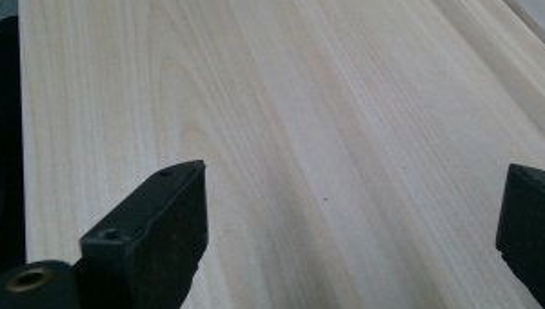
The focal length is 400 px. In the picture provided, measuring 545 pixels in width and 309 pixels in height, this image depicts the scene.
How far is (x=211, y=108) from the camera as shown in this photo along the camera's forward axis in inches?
6.92

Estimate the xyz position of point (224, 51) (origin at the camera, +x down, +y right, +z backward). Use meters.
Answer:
(-0.049, -0.022, -0.191)

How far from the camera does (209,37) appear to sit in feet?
0.646

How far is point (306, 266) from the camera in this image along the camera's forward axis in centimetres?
13.6

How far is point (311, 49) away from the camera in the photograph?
0.599 ft

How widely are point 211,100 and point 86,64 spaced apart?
7.1 cm

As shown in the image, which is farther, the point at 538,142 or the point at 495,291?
the point at 538,142

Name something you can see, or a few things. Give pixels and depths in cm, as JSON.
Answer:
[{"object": "table", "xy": [311, 119], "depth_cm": 16.4}]

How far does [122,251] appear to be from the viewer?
66 millimetres

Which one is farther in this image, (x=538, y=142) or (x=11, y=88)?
(x=11, y=88)

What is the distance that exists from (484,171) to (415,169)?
0.084 ft

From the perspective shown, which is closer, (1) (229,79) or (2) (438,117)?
(2) (438,117)

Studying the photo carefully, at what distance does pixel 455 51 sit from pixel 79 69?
177 millimetres

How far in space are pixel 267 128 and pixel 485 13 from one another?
117 mm

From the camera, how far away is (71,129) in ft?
0.599

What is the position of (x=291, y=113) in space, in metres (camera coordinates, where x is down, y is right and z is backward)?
(-0.017, 0.008, -0.167)

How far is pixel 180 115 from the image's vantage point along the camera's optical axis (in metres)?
0.177

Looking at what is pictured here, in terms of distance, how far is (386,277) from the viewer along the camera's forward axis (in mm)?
130
